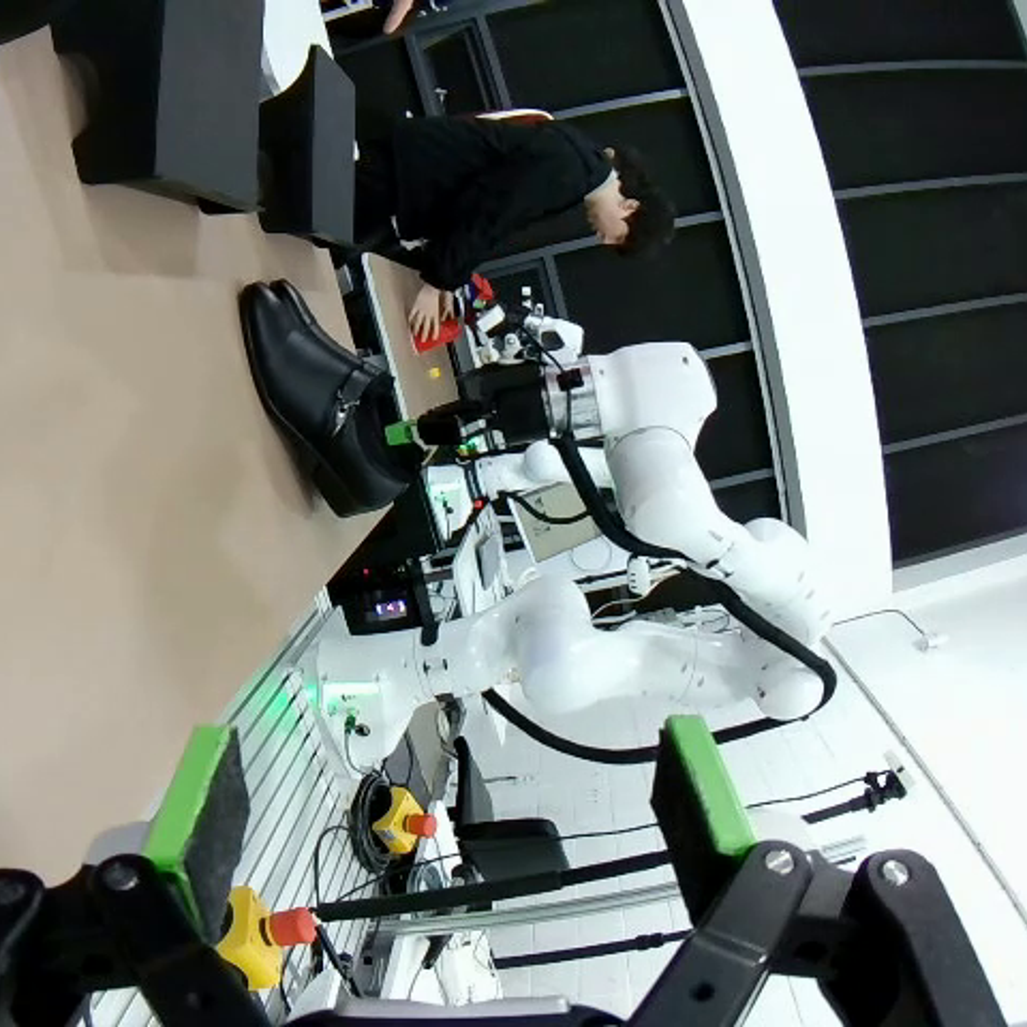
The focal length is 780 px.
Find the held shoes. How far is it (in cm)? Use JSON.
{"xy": [311, 386], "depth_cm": 75.5}
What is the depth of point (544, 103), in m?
4.122
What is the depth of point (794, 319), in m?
4.061
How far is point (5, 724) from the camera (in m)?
0.324
